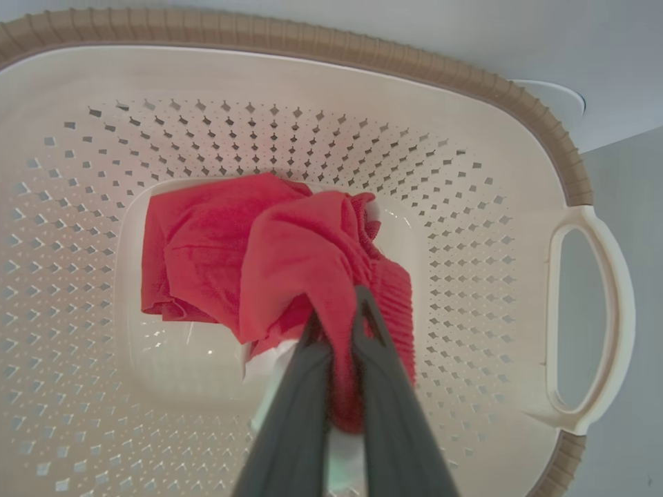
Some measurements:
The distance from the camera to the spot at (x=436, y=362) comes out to 20 cm.
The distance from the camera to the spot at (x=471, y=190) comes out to 18 cm.
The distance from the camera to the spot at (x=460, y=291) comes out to 19 cm.
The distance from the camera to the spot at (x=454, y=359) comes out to 19 cm.
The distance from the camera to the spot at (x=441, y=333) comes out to 20 cm.
